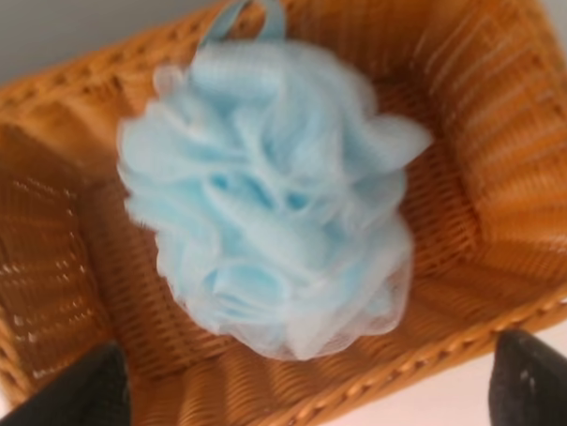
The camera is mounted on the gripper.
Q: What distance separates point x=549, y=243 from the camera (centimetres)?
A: Roughly 27.0cm.
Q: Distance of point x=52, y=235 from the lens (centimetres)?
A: Somewhere near 29.1cm.
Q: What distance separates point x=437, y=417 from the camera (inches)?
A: It's 12.2in away.
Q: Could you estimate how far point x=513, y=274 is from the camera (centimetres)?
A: The camera is 27.0cm from point x=513, y=274.
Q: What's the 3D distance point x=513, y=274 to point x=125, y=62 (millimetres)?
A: It's about 200mm.
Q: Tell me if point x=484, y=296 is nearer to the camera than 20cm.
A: no
